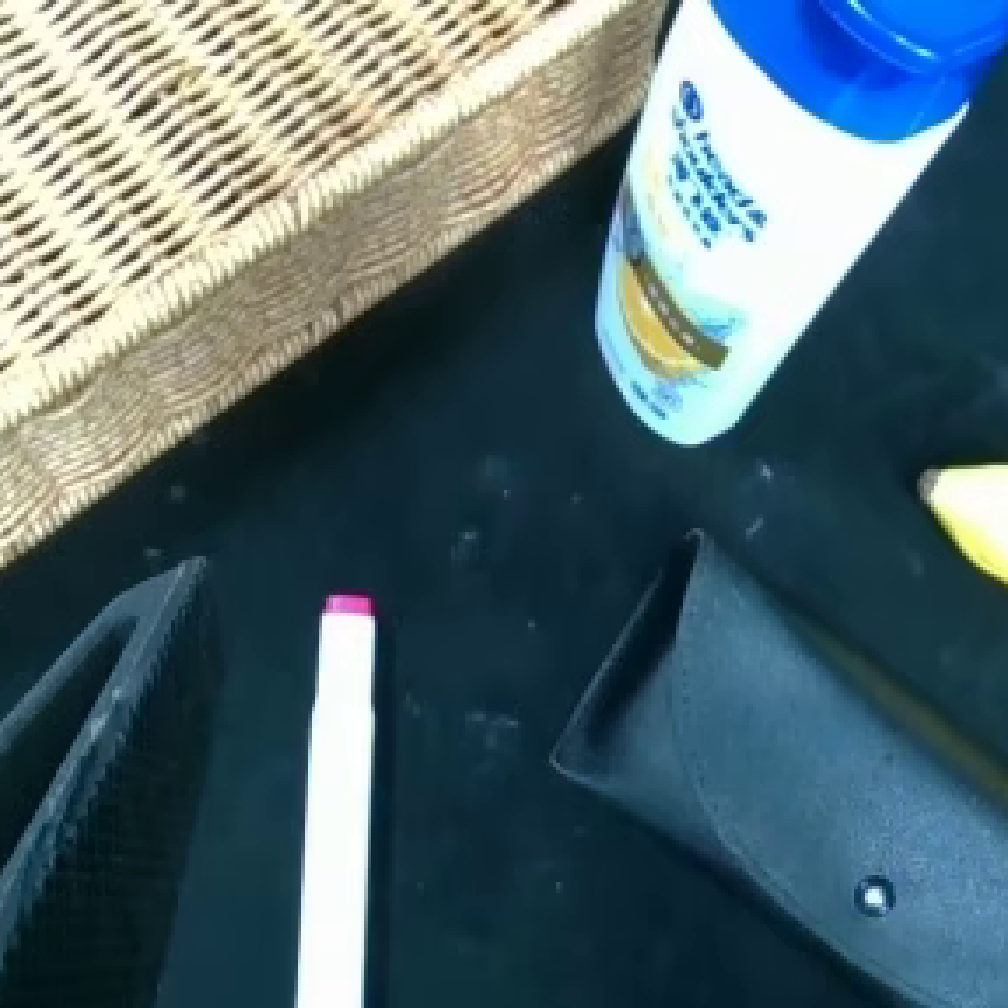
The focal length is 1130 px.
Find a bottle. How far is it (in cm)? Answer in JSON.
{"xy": [806, 89], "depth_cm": 17.9}
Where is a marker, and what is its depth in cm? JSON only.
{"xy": [341, 750], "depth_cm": 28.8}
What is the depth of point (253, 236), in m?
0.249
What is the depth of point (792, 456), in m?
0.325
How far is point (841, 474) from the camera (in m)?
0.325
